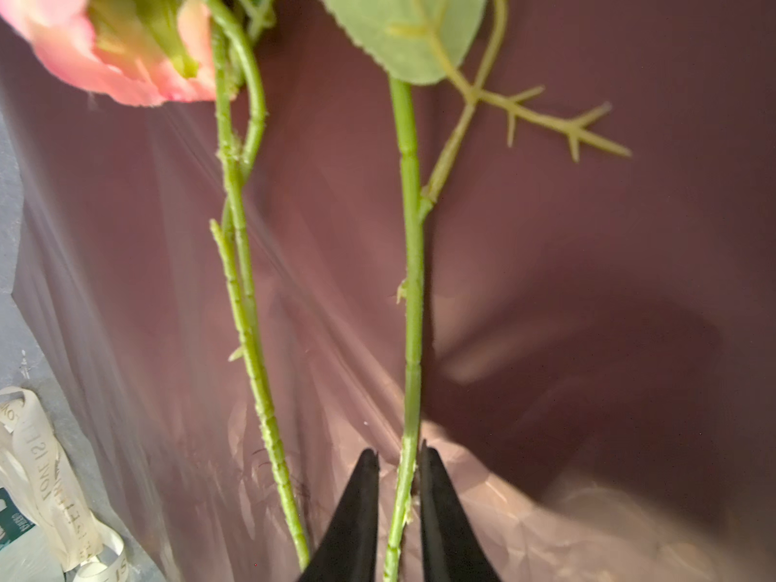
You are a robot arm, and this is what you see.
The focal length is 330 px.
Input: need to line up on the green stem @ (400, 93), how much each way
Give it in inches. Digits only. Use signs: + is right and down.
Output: +0.1, -3.5
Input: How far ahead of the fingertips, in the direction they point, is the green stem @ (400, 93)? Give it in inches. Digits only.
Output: 1.2
